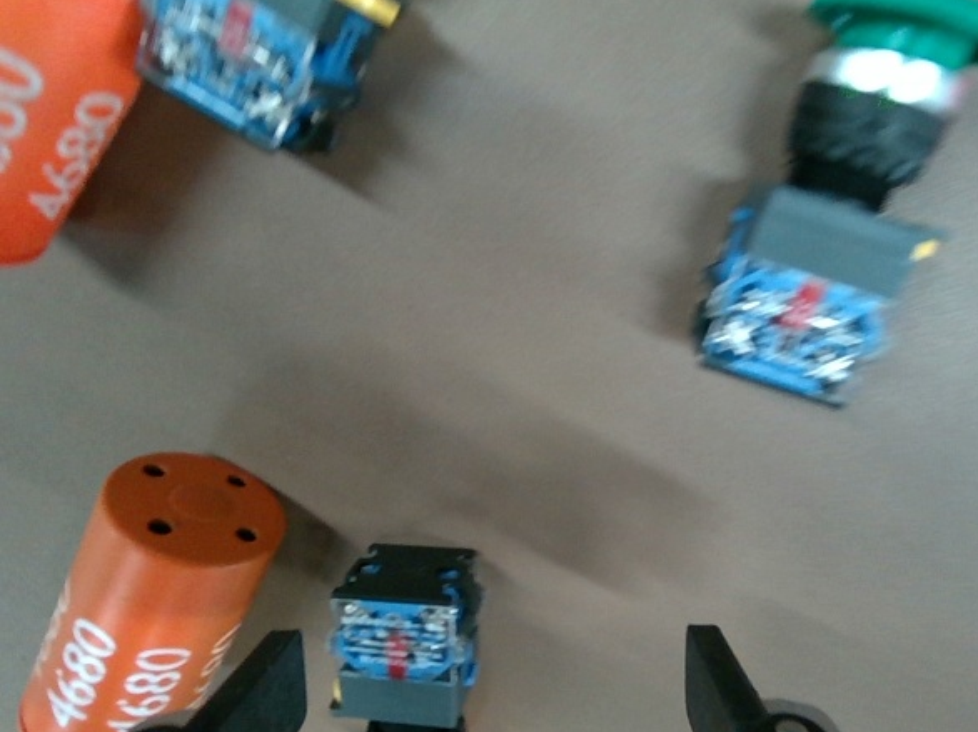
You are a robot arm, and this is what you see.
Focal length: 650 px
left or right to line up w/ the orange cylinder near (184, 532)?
left

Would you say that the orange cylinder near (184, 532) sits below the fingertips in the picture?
no

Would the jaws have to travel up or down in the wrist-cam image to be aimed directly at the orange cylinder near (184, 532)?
up

